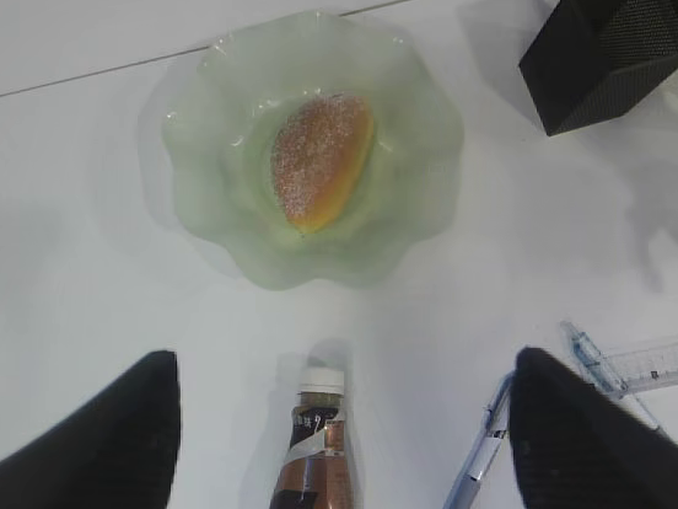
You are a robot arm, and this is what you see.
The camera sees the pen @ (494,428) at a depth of 44 centimeters.
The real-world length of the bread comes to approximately 10 centimeters.
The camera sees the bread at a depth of 42 centimeters.
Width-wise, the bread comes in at 7 centimeters.
